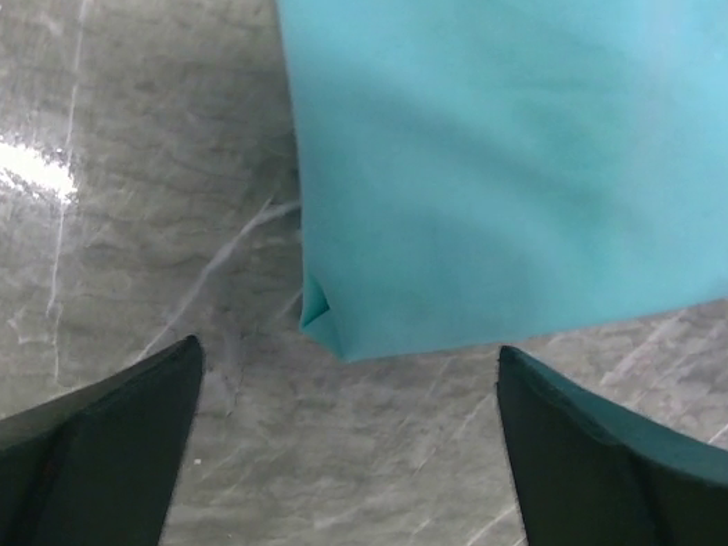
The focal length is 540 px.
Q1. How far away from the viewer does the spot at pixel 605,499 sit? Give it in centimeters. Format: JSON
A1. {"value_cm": 7.8}

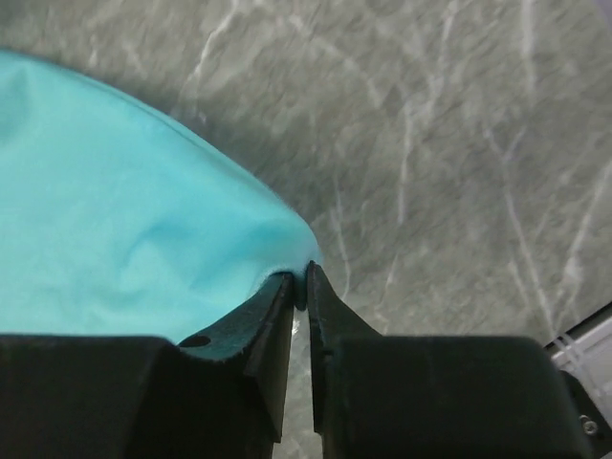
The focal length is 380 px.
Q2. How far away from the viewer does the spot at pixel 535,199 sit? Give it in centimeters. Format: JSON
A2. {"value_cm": 26.3}

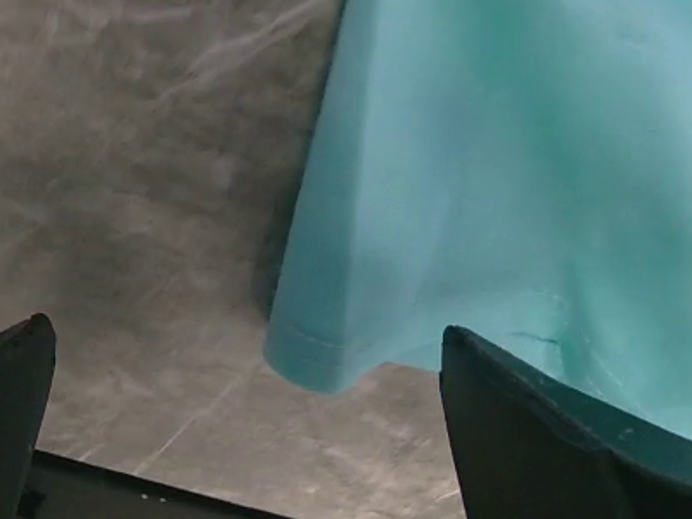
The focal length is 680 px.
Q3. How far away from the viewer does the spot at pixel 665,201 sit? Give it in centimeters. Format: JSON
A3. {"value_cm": 17.3}

